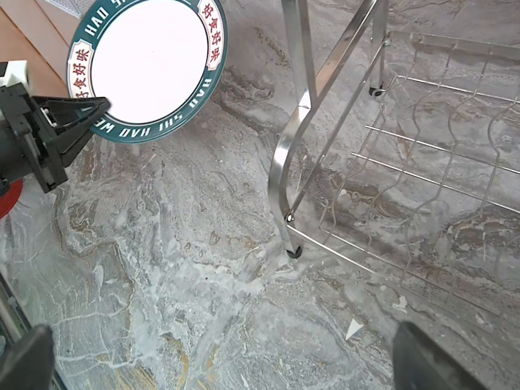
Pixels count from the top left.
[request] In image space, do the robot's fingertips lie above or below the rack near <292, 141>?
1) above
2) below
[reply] 2
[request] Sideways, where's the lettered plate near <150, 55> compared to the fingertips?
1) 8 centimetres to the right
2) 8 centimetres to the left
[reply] 2
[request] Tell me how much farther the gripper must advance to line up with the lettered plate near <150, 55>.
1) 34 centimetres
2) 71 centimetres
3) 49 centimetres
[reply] 1
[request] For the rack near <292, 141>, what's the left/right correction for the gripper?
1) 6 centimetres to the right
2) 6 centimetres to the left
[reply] 1
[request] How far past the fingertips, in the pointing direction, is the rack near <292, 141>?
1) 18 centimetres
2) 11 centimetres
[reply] 1
